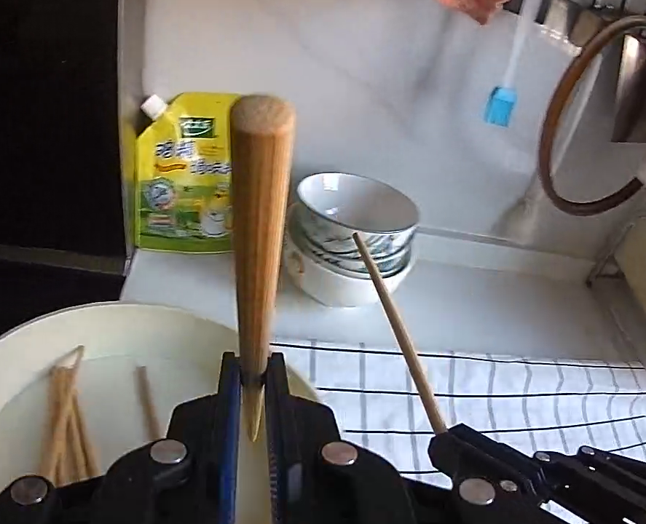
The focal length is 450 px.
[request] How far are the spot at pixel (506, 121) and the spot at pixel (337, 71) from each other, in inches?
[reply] 6.8 in
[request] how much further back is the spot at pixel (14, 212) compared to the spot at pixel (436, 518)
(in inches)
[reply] 12.1 in
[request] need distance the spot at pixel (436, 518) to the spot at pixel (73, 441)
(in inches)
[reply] 11.4 in
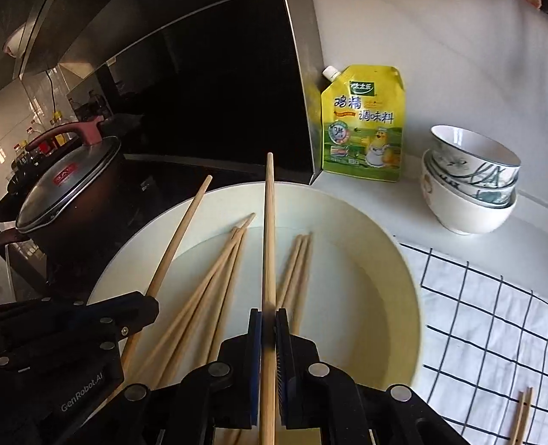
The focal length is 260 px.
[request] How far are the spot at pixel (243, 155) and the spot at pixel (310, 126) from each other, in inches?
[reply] 5.7 in
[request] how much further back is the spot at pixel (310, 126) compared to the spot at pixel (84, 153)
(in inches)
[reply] 3.3 in
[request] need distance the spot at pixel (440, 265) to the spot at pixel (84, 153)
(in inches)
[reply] 17.6 in
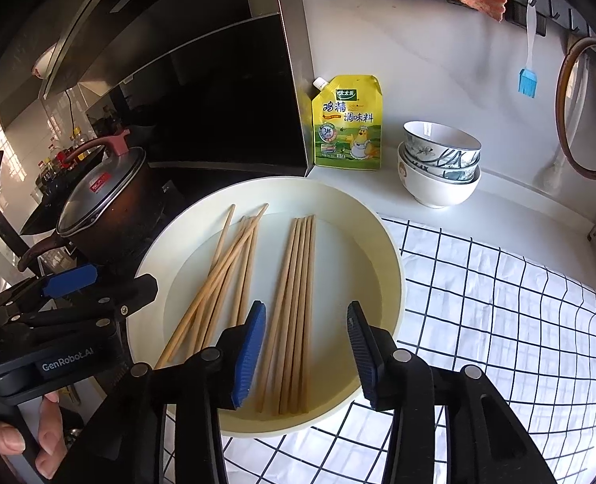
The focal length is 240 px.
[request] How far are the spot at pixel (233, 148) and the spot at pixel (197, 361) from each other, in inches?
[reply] 18.5 in
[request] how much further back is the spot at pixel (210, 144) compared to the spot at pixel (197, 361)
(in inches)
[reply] 16.1 in
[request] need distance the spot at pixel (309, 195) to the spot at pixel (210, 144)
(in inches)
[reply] 12.3 in
